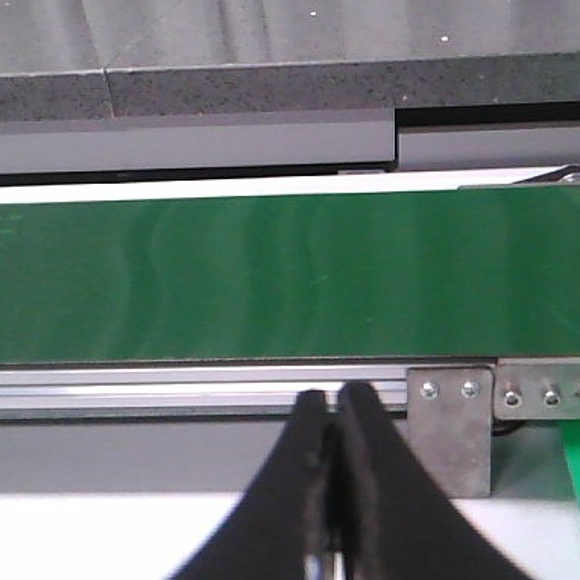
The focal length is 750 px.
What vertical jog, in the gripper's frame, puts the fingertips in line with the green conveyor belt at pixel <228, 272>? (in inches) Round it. down 3 inches
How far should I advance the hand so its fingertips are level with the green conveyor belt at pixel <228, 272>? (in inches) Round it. 9 inches
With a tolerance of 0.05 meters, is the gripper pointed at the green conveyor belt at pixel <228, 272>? no
